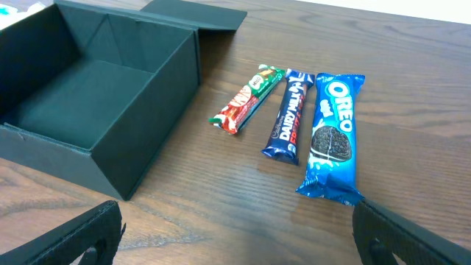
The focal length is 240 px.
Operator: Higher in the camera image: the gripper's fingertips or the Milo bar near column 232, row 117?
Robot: In the camera image, the Milo bar near column 232, row 117 appears higher than the gripper's fingertips.
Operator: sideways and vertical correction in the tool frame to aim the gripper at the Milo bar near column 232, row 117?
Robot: The gripper should go 0.2 centimeters to the left and 2.3 centimeters down.
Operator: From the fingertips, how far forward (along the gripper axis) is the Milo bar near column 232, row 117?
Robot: I'd say 17.2 centimeters.
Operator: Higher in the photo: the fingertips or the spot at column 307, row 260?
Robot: In the photo, the fingertips appear higher than the spot at column 307, row 260.
